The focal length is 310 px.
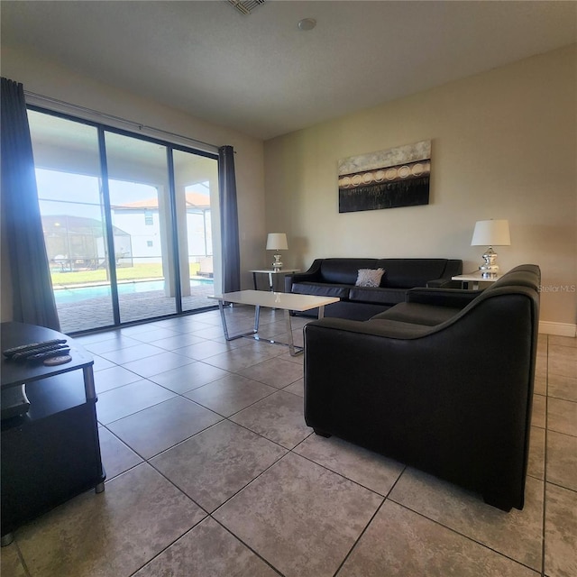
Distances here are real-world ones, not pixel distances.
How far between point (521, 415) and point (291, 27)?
3.23 meters

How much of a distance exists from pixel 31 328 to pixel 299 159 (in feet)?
14.5

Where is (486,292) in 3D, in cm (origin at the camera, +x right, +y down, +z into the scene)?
(71, 1, 111)

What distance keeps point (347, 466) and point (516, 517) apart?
0.61m

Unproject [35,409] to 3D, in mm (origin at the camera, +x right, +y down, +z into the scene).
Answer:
(-945, 453, 1155)

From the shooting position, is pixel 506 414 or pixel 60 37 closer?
pixel 506 414

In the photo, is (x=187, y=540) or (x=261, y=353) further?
(x=261, y=353)

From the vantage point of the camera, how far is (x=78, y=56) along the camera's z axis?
3.01m

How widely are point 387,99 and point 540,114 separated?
170 cm

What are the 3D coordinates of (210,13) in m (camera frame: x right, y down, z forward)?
(-0.63, -2.22, 2.49)

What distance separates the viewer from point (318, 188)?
16.2 feet

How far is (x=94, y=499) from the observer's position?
1.23 meters

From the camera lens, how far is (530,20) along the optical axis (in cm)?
262

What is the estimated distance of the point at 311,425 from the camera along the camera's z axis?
158 centimetres

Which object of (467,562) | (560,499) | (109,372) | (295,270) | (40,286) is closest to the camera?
(467,562)

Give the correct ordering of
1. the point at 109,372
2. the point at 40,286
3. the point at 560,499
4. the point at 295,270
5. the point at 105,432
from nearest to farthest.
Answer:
the point at 560,499
the point at 105,432
the point at 109,372
the point at 40,286
the point at 295,270

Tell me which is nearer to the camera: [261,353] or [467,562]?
[467,562]

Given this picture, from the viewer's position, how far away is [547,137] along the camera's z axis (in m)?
3.17

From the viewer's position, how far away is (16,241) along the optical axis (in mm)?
2891

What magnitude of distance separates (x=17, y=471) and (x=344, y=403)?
1242mm

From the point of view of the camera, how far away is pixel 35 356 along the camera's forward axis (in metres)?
1.21

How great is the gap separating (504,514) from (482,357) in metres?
0.58

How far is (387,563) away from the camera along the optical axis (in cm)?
95
